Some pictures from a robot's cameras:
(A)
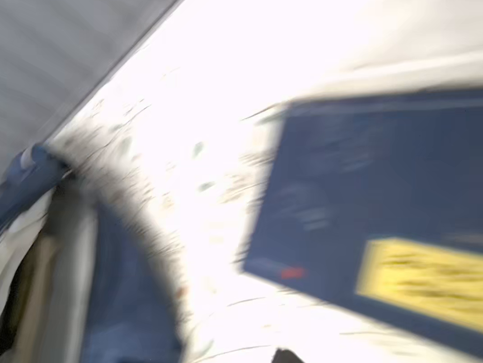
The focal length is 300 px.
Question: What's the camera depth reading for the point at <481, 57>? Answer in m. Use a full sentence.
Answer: The photo places the point at <481, 57> at a depth of 0.208 m.

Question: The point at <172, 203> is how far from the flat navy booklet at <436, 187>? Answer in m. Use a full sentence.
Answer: The real-world distance between the flat navy booklet at <436, 187> and the point at <172, 203> is approximately 0.197 m.

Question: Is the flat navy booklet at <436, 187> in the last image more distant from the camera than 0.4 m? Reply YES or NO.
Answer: NO

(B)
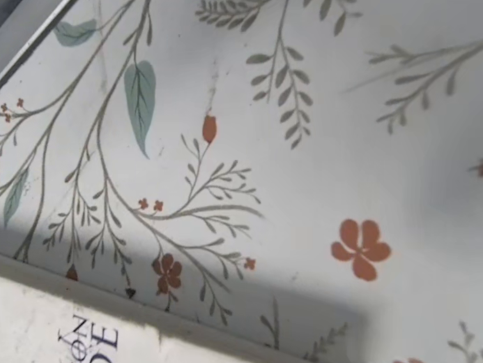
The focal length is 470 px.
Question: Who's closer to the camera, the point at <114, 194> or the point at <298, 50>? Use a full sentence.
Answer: Measured from the camera, the closer of the point at <114, 194> and the point at <298, 50> is the point at <298, 50>.

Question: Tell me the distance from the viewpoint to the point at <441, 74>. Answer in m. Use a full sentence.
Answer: The point at <441, 74> sits 0.136 m from the camera.

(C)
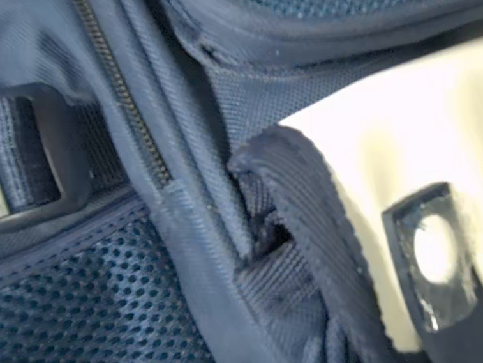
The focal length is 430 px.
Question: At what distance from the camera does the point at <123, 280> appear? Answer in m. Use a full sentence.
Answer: Looking through the camera, the point at <123, 280> is about 0.113 m away.

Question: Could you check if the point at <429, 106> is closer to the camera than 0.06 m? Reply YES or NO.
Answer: NO

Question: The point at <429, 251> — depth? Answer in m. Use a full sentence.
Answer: In camera coordinates, the point at <429, 251> has a depth of 0.081 m.

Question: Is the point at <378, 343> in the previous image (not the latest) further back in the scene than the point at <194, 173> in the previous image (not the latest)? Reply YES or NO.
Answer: NO

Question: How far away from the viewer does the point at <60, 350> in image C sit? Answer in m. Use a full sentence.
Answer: The point at <60, 350> in image C appears at a camera distance of 0.107 m.

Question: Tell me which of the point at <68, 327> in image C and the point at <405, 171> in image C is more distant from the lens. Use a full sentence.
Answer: Of the point at <68, 327> in image C and the point at <405, 171> in image C, the one farther from the camera is the point at <68, 327> in image C.

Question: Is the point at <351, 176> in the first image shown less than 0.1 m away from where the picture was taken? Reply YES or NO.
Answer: NO

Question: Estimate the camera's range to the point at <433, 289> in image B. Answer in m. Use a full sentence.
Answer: Along the camera's viewing axis, the point at <433, 289> in image B is 0.137 m out.

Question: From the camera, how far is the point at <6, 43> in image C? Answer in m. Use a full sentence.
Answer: The camera's distance to the point at <6, 43> in image C comes out to 0.131 m.

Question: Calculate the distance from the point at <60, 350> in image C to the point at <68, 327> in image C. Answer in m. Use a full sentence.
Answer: The real-world distance between the point at <60, 350> in image C and the point at <68, 327> in image C is approximately 0.005 m.

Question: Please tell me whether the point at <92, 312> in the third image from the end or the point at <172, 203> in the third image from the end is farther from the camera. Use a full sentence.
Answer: Of the point at <92, 312> in the third image from the end and the point at <172, 203> in the third image from the end, the one farther from the camera is the point at <172, 203> in the third image from the end.

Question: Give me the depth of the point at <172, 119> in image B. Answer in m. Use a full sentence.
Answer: As far as I can tell, the point at <172, 119> in image B is 0.172 m from the camera.

